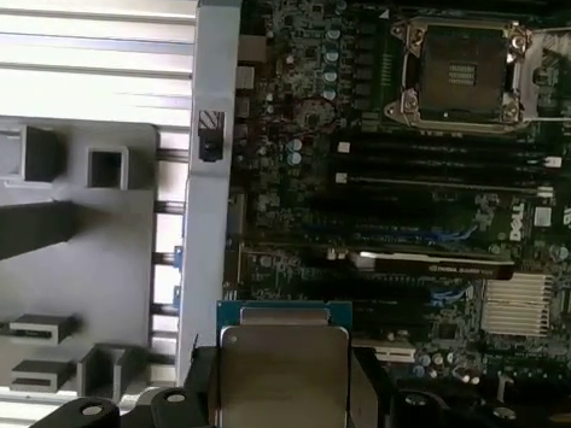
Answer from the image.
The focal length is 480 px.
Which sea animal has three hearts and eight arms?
An octopus
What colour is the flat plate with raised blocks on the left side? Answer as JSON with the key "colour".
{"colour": "grey"}
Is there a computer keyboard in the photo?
No, there is no computer keyboard in view.
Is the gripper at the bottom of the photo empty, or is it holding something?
The gripper is holding a square metal-topped chip.
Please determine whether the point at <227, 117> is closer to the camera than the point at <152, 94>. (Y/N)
Y
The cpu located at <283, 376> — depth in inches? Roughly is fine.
Close to 6 inches.
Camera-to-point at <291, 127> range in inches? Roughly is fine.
Estimated at 13 inches.
